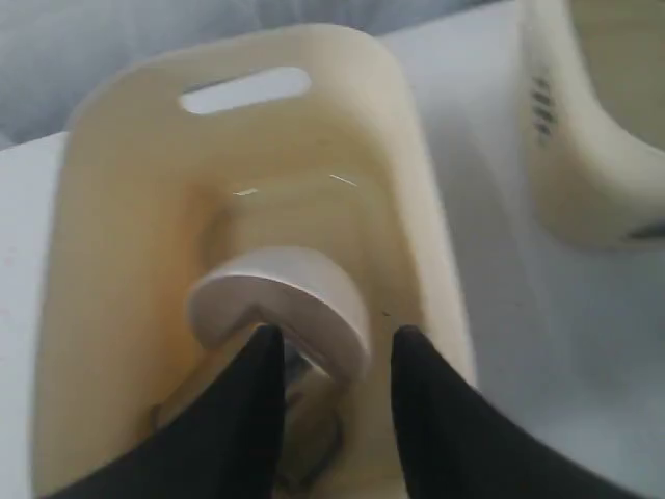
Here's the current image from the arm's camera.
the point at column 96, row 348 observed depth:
9.8 in.
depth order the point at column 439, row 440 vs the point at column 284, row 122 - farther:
The point at column 284, row 122.
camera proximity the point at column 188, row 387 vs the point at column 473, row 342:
The point at column 188, row 387.
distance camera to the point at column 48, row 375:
8.5 in.
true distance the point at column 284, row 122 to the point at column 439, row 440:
11.7 in.
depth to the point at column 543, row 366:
13.0 in.
